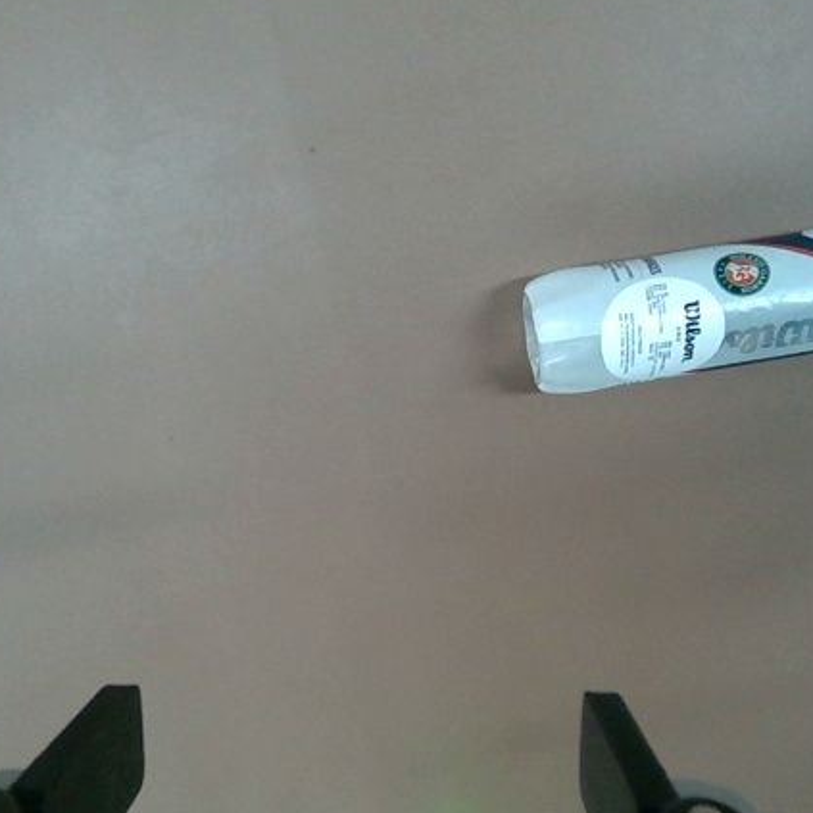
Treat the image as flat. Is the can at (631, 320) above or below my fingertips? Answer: The can at (631, 320) appears above the fingertips in the image.
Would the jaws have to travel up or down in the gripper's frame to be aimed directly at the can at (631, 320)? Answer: Go up.
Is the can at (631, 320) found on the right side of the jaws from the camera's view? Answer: yep
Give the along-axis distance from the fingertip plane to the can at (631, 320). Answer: That'd be 26.5 cm.
